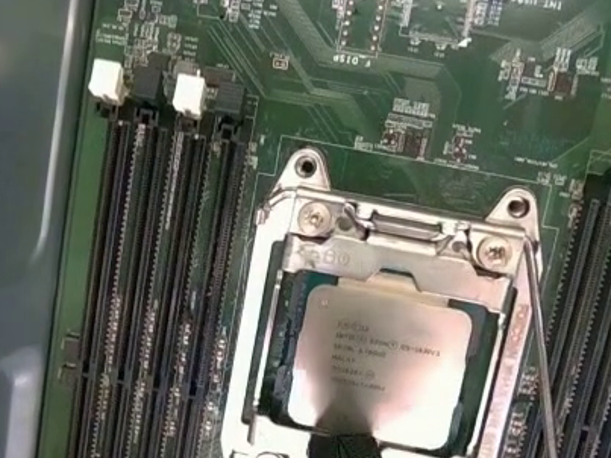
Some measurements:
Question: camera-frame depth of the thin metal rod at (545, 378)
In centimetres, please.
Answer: It's about 16.2 centimetres away.

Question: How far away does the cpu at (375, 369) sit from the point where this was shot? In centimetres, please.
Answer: It's about 15.8 centimetres away.

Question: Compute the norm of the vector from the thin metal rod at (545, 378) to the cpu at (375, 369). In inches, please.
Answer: I get 1.8 inches.

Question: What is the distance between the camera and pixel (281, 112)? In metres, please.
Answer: Looks like 0.160 metres.

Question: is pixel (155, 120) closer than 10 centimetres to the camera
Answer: no

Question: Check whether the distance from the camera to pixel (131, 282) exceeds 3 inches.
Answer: yes

